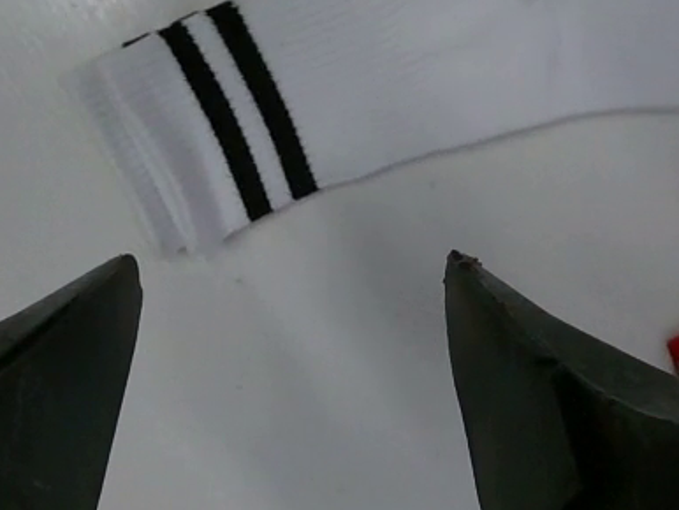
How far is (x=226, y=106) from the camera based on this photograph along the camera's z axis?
240mm

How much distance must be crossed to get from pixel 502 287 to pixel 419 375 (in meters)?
0.158

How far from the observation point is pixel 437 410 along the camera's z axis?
11.22 inches

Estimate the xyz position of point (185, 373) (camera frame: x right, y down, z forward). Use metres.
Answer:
(-0.061, 0.047, 0.279)

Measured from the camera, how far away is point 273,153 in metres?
0.246

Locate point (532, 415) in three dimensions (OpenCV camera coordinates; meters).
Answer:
(0.025, 0.020, 0.092)

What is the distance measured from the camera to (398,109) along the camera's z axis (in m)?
0.241

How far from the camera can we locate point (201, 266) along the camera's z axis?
26.2 cm

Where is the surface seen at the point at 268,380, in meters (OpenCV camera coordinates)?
(-0.029, 0.049, 0.280)

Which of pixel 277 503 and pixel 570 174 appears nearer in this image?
pixel 570 174

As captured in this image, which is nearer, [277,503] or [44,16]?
[44,16]

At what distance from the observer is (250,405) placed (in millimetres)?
284

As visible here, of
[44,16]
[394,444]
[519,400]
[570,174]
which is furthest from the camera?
[394,444]

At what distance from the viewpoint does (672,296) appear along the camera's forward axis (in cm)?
26.7

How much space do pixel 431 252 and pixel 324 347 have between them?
0.185 feet

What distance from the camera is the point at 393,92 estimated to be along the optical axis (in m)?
0.238

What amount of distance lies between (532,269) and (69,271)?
0.175m

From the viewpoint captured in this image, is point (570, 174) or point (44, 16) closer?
point (44, 16)

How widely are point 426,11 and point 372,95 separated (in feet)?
0.111

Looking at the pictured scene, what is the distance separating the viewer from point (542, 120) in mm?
241

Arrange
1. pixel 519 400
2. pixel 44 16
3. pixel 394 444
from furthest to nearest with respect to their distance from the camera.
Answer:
1. pixel 394 444
2. pixel 44 16
3. pixel 519 400

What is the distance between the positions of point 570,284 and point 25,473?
215 millimetres

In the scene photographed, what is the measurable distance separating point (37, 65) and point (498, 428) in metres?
0.204
